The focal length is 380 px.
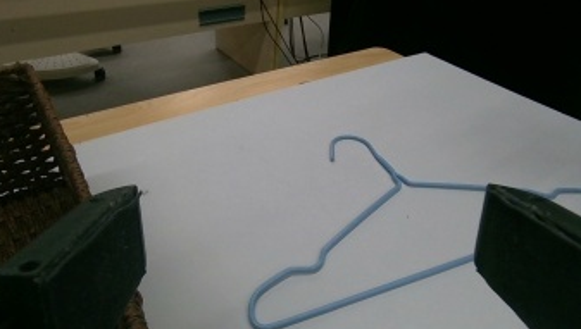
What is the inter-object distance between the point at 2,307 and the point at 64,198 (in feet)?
1.027

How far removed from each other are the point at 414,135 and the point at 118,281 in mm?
442

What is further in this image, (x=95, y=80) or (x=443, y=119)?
(x=95, y=80)

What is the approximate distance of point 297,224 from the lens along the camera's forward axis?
0.335 meters

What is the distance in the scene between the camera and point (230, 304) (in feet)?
0.873

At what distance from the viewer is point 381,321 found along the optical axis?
268 mm

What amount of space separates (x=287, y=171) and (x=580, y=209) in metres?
0.297

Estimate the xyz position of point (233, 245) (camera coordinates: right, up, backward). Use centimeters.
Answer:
(-4.8, -6.8, -30.9)

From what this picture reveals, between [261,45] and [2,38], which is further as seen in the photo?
[261,45]

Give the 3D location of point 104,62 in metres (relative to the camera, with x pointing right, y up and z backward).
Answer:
(-0.932, 0.508, -1.840)

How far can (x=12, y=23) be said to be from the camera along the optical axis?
110.7cm

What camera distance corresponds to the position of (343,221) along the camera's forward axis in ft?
1.128

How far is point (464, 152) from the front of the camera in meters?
0.452

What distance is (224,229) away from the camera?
1.057ft

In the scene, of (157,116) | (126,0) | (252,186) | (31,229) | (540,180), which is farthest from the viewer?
(126,0)

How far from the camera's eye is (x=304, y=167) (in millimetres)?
401

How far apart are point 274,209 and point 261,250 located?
51mm
